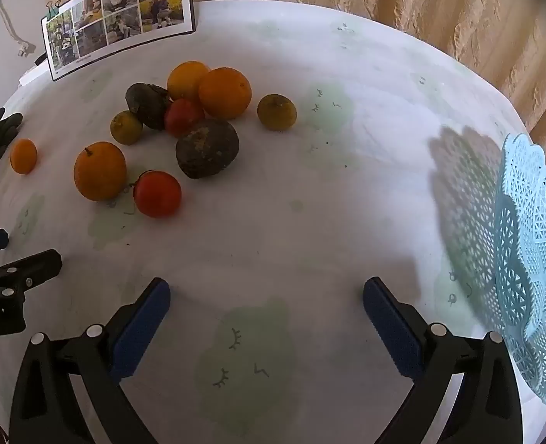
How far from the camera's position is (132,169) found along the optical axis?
142 millimetres

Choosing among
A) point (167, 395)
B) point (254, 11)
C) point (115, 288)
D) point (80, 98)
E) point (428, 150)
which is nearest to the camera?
point (167, 395)

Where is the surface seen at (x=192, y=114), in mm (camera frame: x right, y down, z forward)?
(-53, -71, 139)

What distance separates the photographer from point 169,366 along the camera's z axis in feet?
0.308

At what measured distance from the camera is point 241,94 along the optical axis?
144 millimetres

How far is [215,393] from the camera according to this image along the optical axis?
0.295 ft

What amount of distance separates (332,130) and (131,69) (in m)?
0.251

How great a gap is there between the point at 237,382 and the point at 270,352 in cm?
2.2

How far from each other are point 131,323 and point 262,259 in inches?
2.74

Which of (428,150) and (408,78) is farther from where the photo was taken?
(408,78)

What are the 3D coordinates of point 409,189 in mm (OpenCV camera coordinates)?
(91, -21, 138)

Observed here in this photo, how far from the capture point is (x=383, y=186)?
139 millimetres

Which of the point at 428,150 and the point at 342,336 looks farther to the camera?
the point at 428,150

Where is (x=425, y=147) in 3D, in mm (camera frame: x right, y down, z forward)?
(124, -59, 157)

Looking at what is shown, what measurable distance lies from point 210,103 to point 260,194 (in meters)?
0.073

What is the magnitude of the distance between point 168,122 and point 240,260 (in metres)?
0.105

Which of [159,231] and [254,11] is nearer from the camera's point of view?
[159,231]

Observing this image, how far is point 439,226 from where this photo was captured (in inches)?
5.02

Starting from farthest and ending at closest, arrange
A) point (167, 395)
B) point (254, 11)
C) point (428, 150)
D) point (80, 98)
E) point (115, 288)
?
point (254, 11) → point (80, 98) → point (428, 150) → point (115, 288) → point (167, 395)

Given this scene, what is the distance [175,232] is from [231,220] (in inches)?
1.28

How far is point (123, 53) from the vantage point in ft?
0.774

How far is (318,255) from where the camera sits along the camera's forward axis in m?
0.120

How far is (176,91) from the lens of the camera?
0.145 metres
